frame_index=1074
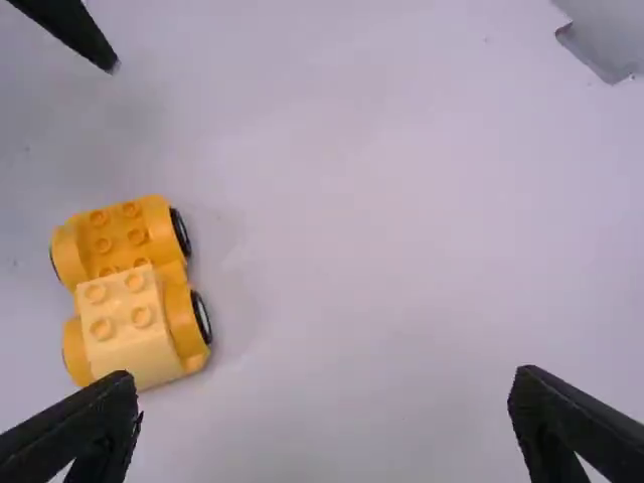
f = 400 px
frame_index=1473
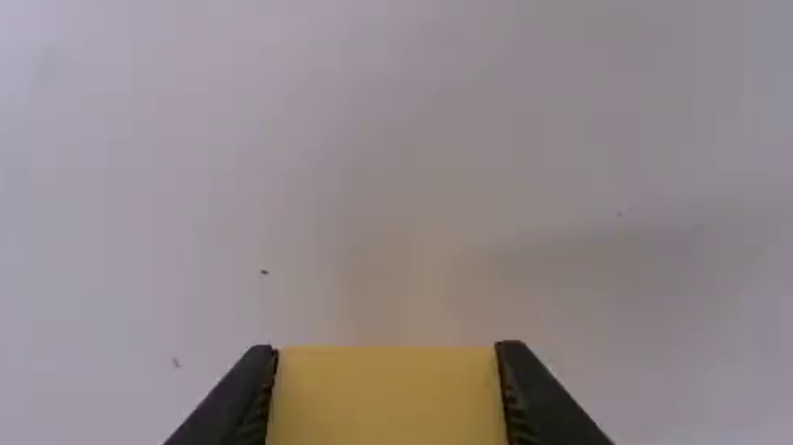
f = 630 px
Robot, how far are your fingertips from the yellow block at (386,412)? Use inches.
~0.6 inches

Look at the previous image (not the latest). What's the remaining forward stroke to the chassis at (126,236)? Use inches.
~4.2 inches

